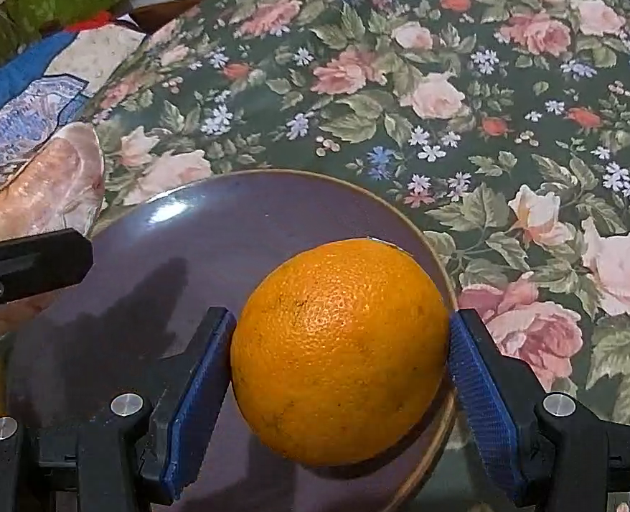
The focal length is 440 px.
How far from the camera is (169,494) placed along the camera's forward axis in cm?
6.6

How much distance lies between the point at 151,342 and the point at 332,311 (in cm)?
12.2

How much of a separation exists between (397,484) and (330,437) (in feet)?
0.124

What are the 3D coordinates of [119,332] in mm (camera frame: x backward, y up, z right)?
(-191, -37, -91)

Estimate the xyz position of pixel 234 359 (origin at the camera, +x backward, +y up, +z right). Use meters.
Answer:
(-0.106, -0.025, -0.020)

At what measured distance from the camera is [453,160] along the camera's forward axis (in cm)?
24.3

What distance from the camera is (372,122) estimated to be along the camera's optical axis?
0.271 m

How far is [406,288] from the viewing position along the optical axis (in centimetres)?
10.3

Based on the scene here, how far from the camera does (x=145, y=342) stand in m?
0.187

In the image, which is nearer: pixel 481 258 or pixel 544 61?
pixel 481 258

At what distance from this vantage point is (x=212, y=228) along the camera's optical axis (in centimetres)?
21.7

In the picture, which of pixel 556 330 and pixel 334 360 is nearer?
pixel 334 360

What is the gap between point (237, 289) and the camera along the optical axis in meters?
0.197

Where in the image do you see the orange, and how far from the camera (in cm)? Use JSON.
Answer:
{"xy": [341, 351], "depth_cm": 9.4}

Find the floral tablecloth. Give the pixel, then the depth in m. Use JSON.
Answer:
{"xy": [495, 79], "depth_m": 0.276}

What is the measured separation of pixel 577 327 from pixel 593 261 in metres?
0.045

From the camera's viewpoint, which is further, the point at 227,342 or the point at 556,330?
the point at 556,330

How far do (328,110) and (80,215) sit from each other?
182 mm

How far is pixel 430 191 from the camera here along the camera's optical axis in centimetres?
23.2
